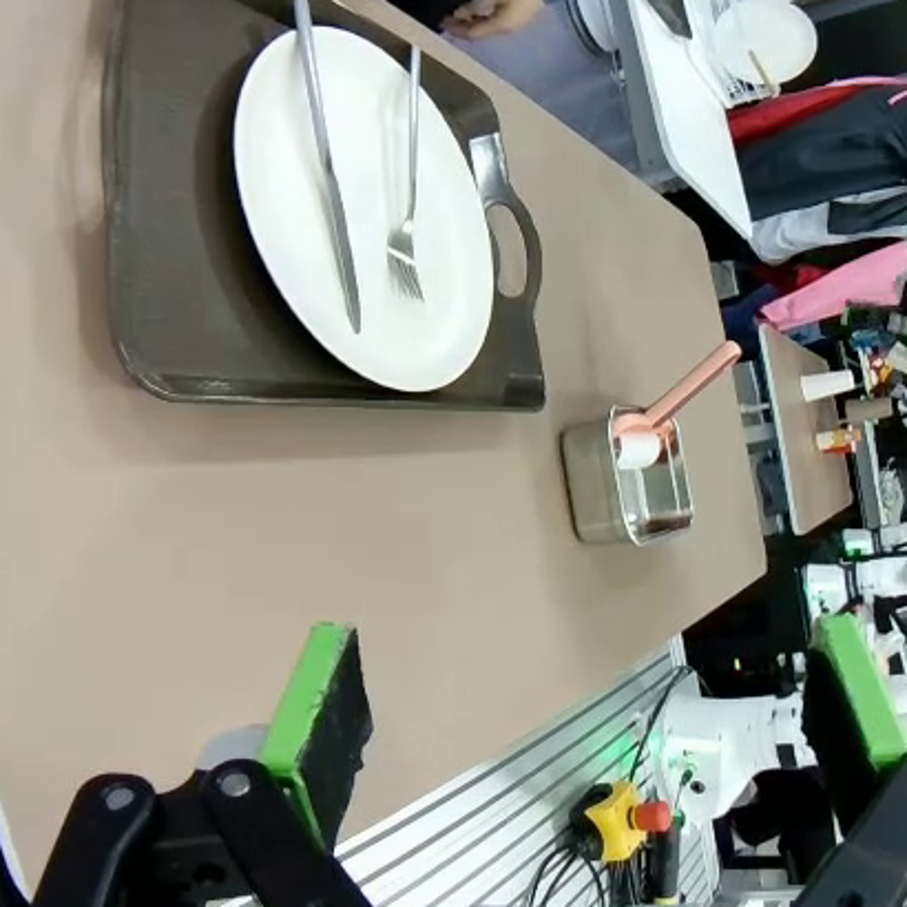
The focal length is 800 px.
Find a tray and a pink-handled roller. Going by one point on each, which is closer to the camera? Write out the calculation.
Tray: pixel (206, 328), depth: about 38.4 cm
Pink-handled roller: pixel (653, 421), depth: about 75.4 cm
Comparison: 38.4 < 75.4
Closer: tray
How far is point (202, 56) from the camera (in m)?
0.40
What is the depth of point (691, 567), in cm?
95.2
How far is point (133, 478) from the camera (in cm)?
33.1
